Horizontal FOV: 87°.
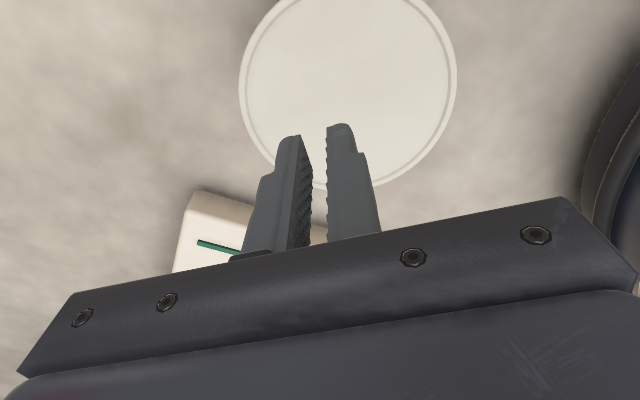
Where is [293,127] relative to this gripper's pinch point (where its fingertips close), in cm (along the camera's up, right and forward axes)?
(3.7, -2.2, 12.5)

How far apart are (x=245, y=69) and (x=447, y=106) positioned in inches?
6.26

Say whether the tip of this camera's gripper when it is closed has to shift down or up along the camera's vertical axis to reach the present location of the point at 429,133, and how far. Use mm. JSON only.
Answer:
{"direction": "up", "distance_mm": 33}

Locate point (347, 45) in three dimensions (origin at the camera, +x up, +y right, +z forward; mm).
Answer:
(111, 20, 242)

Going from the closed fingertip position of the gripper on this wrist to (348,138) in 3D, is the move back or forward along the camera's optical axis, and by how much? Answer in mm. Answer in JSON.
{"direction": "back", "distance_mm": 21}

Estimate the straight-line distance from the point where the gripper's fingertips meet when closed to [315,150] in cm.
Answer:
14.0

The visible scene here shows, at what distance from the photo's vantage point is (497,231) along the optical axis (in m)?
0.061

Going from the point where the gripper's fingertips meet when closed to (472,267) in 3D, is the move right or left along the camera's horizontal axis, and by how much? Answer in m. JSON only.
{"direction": "right", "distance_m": 0.026}

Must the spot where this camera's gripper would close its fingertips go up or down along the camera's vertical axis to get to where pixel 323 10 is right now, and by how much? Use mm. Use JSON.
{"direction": "up", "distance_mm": 105}

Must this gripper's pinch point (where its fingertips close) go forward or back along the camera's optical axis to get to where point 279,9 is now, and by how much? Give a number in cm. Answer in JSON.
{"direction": "forward", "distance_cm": 7.2}

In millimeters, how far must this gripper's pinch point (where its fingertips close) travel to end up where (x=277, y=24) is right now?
130

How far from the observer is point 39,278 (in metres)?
0.570

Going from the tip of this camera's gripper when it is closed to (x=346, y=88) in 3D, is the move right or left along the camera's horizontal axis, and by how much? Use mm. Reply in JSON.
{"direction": "right", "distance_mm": 21}

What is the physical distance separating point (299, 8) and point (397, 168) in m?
0.151

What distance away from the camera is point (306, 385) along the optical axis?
0.048 m

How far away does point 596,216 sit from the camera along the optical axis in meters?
0.370

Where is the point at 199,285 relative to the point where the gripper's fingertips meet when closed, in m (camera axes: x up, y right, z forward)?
(-0.041, -0.025, -0.083)

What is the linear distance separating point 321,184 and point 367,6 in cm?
14.7

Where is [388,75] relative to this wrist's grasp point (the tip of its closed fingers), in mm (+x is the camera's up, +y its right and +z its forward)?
(71, 52, 100)

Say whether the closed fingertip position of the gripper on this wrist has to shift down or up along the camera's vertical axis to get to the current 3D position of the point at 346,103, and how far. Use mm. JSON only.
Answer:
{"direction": "up", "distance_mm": 53}
